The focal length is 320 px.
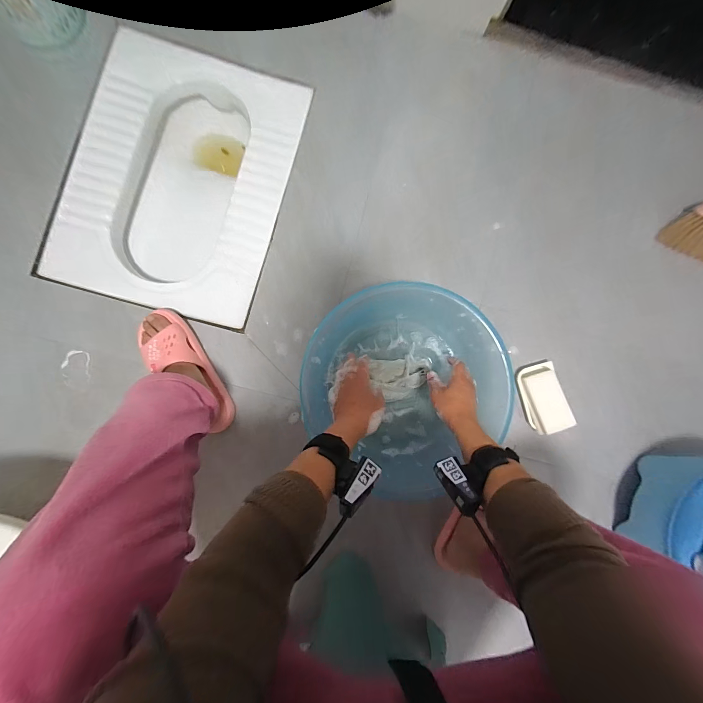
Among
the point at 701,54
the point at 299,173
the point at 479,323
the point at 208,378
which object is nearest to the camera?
the point at 479,323

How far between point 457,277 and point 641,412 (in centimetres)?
52.6

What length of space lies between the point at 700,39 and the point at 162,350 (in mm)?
1446

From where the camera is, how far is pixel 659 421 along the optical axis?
73.1 cm

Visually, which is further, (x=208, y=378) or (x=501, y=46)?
(x=501, y=46)

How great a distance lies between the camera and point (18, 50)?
0.610 meters

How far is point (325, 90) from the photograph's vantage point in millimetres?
702

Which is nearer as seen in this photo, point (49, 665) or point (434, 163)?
point (49, 665)

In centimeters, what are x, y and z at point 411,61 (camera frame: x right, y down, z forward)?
(14.1, -68.5, 74.4)

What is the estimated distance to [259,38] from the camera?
2.242 feet

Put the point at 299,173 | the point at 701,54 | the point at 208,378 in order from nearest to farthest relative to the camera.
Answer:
the point at 208,378 < the point at 299,173 < the point at 701,54

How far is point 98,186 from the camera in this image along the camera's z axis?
65.6 centimetres

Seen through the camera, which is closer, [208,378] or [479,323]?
[479,323]

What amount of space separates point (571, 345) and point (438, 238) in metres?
0.378

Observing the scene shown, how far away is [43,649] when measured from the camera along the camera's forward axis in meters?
0.202

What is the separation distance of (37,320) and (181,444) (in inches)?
18.86

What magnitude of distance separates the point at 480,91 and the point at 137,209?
83.8 centimetres

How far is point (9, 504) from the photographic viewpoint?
0.504 metres

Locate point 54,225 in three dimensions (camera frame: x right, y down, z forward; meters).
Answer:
(-0.602, -0.256, 0.641)

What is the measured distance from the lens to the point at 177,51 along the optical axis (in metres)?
0.687

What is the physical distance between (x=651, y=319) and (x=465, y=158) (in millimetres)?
596

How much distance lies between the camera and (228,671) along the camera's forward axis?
0.193 metres

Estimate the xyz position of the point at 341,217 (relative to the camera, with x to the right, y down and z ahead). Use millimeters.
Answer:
(-21, -289, 680)
